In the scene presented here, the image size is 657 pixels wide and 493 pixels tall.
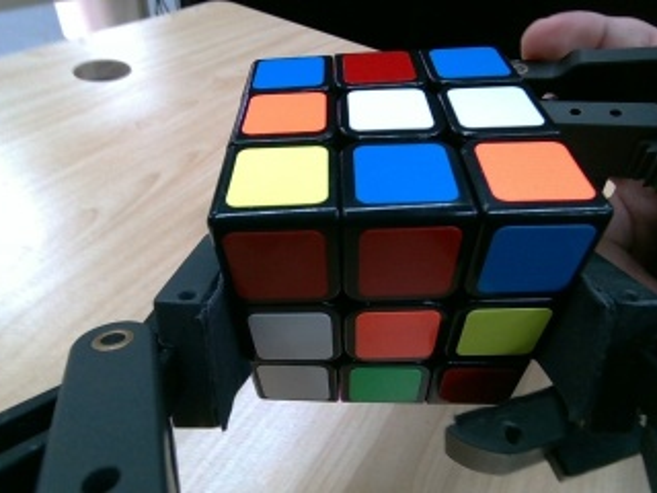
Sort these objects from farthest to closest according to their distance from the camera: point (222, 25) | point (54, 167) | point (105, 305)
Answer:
1. point (222, 25)
2. point (54, 167)
3. point (105, 305)

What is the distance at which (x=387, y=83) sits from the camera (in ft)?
0.259

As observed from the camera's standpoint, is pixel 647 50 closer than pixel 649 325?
No

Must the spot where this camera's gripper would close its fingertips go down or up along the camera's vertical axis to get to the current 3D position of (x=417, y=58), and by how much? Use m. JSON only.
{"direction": "up", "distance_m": 0.044}

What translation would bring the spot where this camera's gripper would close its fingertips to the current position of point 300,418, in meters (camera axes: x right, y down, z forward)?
(-0.024, 0.067, 0.079)

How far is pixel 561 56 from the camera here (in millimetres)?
140

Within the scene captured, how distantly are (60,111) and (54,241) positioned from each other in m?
0.155

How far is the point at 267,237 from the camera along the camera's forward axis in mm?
61

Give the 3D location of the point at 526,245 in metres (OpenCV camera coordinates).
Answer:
(0.027, 0.000, 0.060)

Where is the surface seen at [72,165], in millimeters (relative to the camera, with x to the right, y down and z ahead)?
(-175, -56, 307)

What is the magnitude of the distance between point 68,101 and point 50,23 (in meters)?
1.914

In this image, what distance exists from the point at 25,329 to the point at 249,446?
0.122 meters

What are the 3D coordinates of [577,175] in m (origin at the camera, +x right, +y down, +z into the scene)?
(0.035, -0.010, 0.061)

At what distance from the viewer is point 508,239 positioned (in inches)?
2.35

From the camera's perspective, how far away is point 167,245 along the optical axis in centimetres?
26.0

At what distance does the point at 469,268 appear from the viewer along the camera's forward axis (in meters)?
0.064

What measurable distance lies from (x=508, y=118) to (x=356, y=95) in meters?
0.025

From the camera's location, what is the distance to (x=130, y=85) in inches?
15.71

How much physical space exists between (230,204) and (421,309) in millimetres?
34

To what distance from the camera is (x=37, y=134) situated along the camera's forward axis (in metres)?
0.331

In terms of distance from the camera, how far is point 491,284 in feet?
0.218

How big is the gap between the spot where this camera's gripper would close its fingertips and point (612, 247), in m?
0.092

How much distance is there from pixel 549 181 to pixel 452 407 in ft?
0.551

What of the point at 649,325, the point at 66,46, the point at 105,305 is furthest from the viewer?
the point at 66,46

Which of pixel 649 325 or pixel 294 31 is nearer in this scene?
pixel 649 325

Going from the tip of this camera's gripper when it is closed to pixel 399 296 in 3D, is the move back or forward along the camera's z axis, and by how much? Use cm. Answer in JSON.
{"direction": "back", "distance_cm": 4.4}

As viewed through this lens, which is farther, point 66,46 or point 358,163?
point 66,46
